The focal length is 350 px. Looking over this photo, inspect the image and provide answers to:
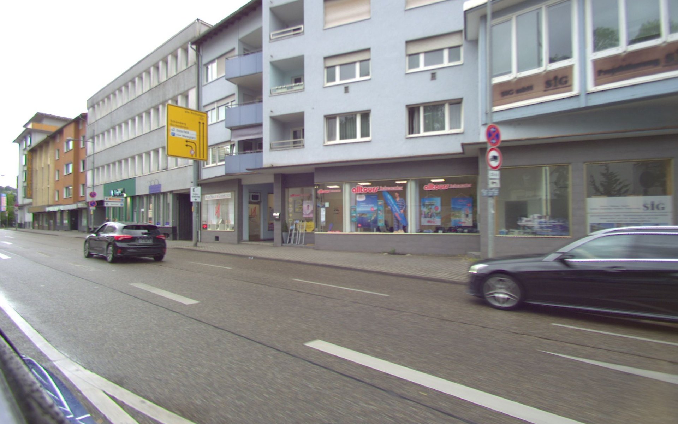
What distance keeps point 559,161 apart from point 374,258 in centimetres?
709

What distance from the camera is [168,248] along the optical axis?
39.8 feet

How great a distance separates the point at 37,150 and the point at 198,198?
5142 centimetres

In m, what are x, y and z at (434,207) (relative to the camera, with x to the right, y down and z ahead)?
(4.25, -0.12, 14.81)

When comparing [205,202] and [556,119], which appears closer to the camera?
[556,119]

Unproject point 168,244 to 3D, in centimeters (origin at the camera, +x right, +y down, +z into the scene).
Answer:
(-562, 111, 1197)

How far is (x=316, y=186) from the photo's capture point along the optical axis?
1844 centimetres

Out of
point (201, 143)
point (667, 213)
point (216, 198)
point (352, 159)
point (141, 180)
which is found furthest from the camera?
point (141, 180)

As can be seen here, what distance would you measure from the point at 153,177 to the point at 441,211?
2318 cm

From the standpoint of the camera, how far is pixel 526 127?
12.1 metres

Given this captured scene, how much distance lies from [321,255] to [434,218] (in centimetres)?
501

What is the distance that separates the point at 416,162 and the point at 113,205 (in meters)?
27.1

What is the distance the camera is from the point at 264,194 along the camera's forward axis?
22657 millimetres

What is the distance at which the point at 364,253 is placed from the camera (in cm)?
1508

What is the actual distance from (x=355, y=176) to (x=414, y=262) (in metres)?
5.30

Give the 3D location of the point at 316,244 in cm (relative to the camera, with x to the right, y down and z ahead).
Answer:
(-81, 157, 1683)

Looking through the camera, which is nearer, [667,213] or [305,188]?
[667,213]

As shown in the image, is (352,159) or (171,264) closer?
(171,264)

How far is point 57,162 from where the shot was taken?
158 ft

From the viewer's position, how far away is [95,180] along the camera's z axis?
38.7 m

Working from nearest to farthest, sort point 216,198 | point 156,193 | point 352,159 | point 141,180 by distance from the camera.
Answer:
point 352,159 < point 216,198 < point 156,193 < point 141,180

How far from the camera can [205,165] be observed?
78.5ft

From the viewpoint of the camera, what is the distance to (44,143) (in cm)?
5145
